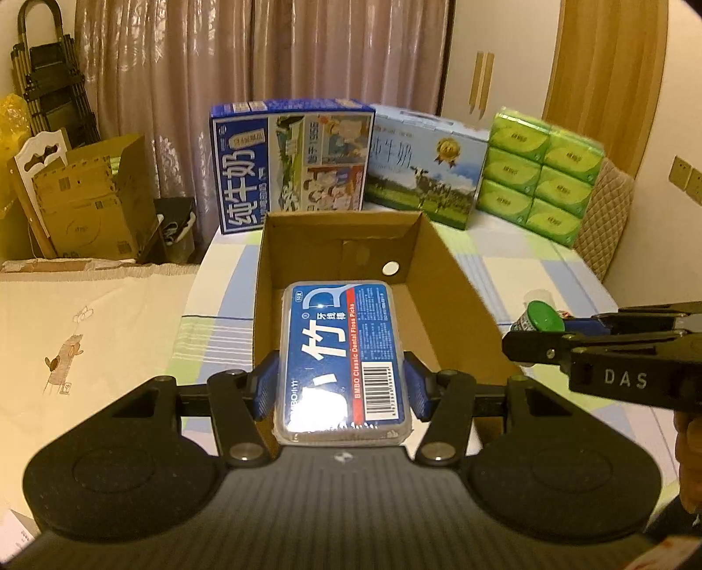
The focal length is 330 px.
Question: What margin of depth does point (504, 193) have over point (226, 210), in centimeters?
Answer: ~13.3 cm.

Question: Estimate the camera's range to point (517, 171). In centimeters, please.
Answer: ~63.2 cm.

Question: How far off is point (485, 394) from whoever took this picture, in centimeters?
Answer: ~8.8 cm.

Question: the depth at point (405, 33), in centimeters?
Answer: ~116.8 cm.

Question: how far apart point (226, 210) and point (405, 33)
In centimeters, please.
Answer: ~127.0 cm.

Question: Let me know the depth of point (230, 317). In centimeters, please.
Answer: ~43.1 cm.

